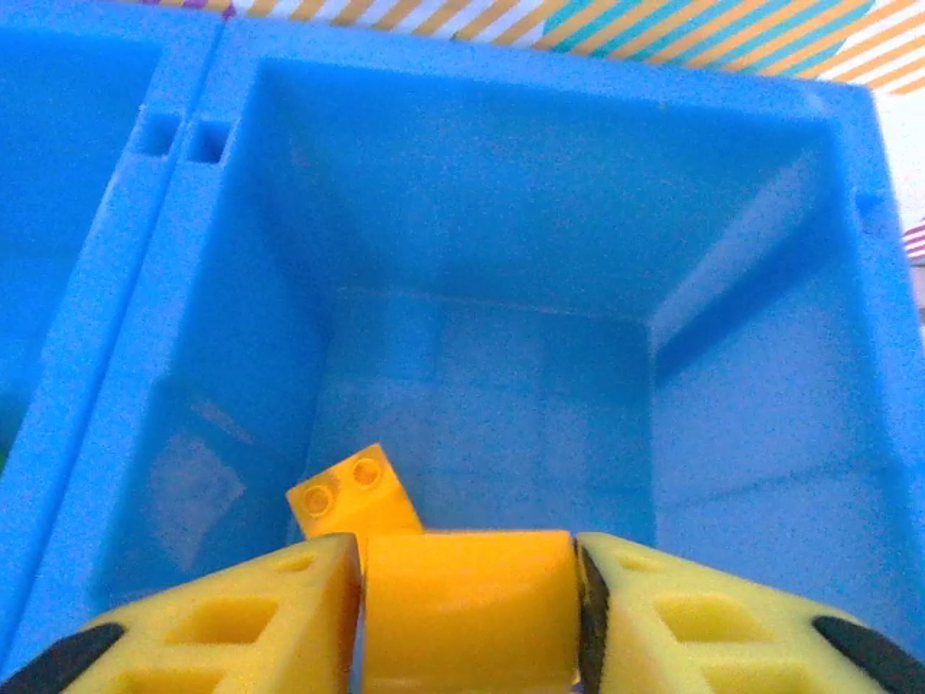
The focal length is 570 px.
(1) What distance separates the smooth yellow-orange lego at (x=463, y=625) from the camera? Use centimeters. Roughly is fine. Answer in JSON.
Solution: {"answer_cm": 8}
